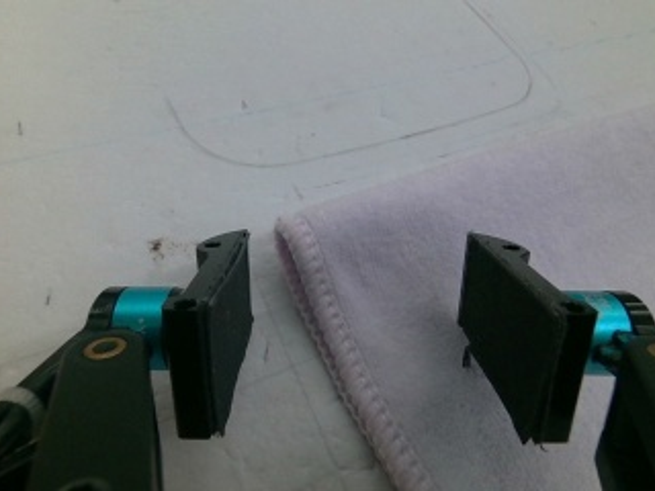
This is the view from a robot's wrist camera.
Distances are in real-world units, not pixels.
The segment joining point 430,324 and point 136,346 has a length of 6 cm.
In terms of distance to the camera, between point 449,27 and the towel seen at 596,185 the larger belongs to point 449,27.
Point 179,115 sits 14 cm from the camera.
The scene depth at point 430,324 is 10 cm.
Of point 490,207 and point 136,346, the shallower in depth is point 136,346.
